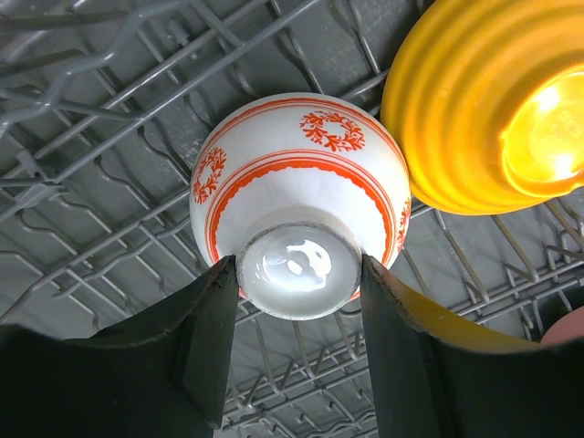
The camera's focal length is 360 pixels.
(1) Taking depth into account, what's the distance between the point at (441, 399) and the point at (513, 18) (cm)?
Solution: 14.3cm
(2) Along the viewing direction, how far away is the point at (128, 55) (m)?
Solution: 0.166m
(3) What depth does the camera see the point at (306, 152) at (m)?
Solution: 0.139m
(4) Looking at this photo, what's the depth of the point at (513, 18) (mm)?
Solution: 135mm
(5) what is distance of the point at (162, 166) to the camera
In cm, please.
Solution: 19.5cm
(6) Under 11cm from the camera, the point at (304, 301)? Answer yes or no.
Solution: no
